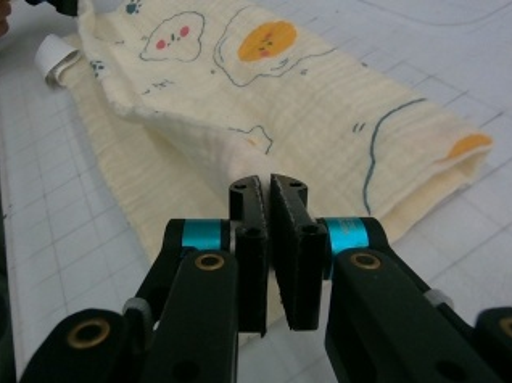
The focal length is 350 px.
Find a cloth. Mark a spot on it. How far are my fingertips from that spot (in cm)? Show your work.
Where the fingertips would meet: pixel (255, 213), depth ≈ 11.2 cm
Cloth: pixel (219, 98), depth ≈ 21.0 cm
Forward = object depth − fingertip depth = 21.0 − 11.2 = 9.8 cm
Right of the fingertips ≈ -1.4 cm
Down from the fingertips ≈ -6.3 cm
Total distance = √(forward² + right² + down²) = √(9.8² + (-1.4)² + (-6.3)²) = 11.7 cm
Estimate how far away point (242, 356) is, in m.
0.122
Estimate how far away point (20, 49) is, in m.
0.353
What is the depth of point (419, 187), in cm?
13.9
